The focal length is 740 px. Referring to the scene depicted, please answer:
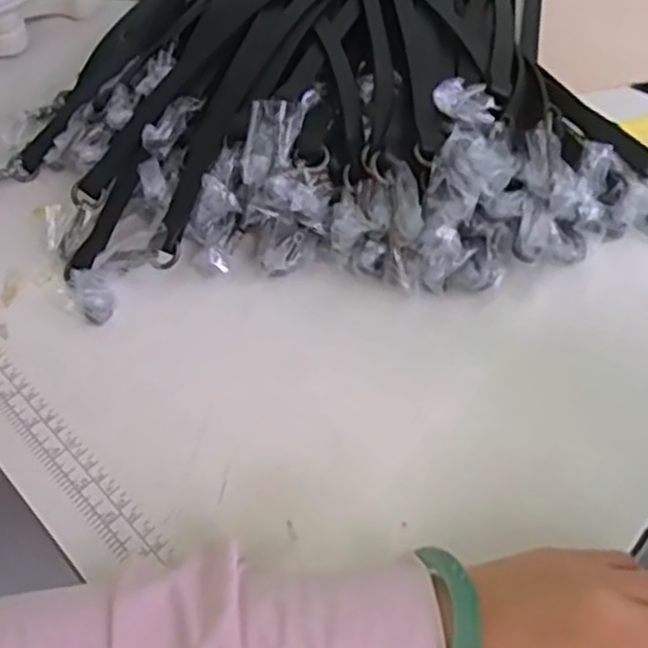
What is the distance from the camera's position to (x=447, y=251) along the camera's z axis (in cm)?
45.1

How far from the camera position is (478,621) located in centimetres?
30.4

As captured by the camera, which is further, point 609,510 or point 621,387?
point 621,387

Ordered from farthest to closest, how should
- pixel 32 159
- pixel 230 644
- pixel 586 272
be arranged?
1. pixel 32 159
2. pixel 586 272
3. pixel 230 644

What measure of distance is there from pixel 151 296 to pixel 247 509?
0.15m

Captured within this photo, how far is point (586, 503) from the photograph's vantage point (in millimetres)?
392

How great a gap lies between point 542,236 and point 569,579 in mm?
219

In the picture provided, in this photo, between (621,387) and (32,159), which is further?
(32,159)

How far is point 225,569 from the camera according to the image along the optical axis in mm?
315

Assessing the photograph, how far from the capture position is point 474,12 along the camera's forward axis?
0.57 metres

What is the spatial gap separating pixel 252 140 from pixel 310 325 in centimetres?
12.0

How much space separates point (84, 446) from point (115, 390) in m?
0.04

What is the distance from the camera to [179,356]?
0.44m

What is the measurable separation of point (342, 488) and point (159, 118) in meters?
0.27

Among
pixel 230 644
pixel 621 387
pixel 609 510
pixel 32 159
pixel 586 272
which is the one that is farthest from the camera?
pixel 32 159

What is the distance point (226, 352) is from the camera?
17.42 inches

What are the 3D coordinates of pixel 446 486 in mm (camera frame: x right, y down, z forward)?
(60, 80, 393)

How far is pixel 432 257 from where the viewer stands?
1.486 ft

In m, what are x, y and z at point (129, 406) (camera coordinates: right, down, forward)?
(-0.111, 0.046, 0.419)

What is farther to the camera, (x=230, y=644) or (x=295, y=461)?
(x=295, y=461)

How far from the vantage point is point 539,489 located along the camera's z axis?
15.55 inches

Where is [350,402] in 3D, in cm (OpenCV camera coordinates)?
(1.4, 4.2, 42.4)

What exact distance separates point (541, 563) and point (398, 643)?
0.07 m
